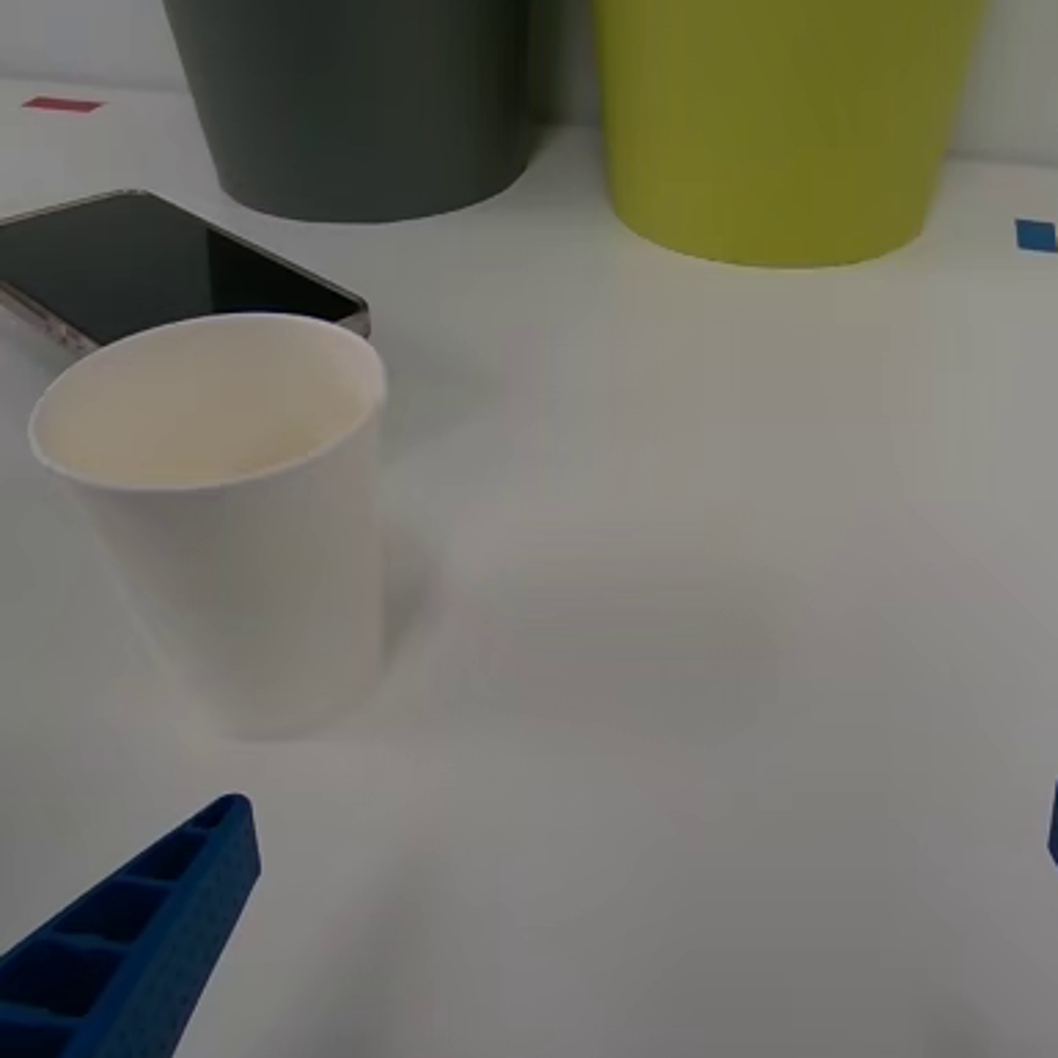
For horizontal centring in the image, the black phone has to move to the right.
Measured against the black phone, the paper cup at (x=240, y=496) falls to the right in the image.
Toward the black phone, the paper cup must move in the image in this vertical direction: up.
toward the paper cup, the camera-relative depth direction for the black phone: closer
